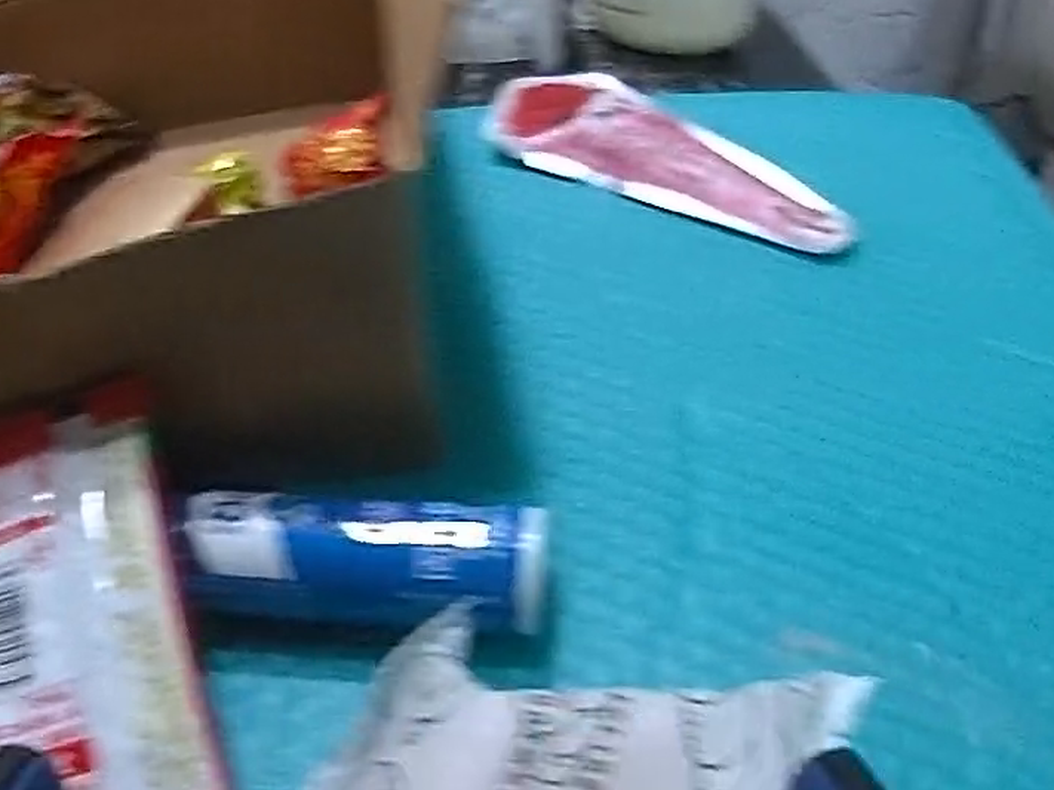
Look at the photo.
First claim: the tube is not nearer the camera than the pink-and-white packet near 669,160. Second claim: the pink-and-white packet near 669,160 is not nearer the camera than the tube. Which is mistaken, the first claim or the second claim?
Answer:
the first claim
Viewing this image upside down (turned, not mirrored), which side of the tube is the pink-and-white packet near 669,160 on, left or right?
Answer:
left
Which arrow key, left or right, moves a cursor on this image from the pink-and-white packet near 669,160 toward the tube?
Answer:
left
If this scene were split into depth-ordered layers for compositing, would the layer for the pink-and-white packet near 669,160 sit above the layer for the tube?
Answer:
no
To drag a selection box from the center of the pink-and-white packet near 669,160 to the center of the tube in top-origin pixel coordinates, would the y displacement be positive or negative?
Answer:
positive
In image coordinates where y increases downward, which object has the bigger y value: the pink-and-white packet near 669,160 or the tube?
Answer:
the tube
